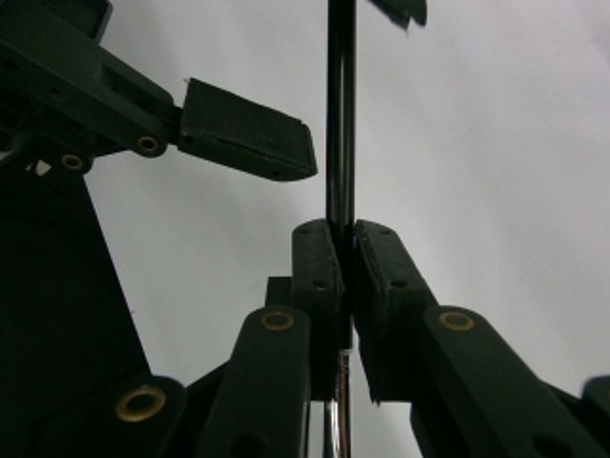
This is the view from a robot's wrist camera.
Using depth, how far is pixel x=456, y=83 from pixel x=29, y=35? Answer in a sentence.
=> As the crow flies, pixel x=456, y=83 to pixel x=29, y=35 is 0.192 m.
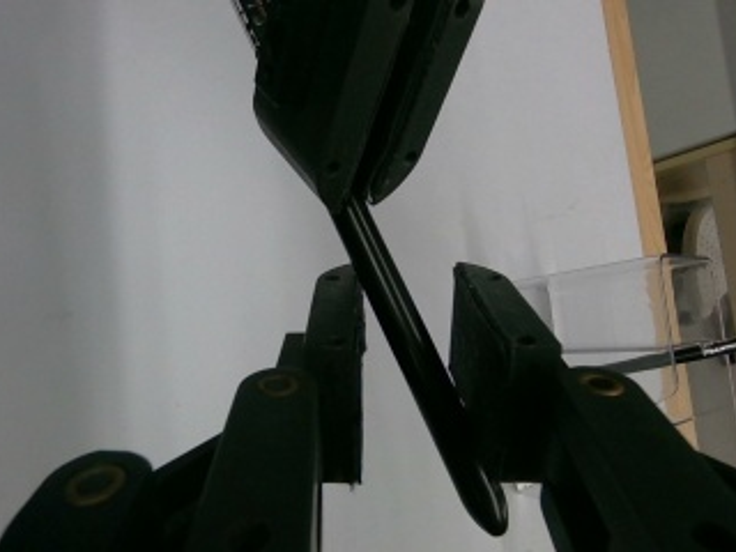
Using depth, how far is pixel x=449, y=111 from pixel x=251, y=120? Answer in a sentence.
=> As the crow flies, pixel x=449, y=111 to pixel x=251, y=120 is 0.136 m.
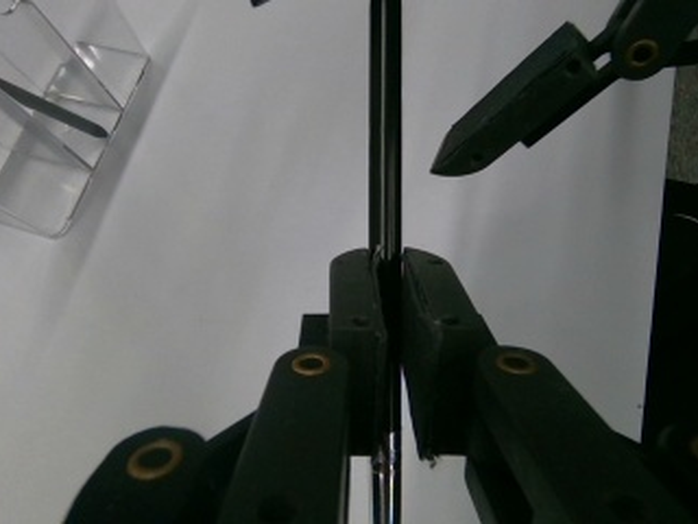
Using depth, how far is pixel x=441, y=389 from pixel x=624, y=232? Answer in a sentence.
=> As the crow flies, pixel x=441, y=389 to pixel x=624, y=232 is 0.203 m.
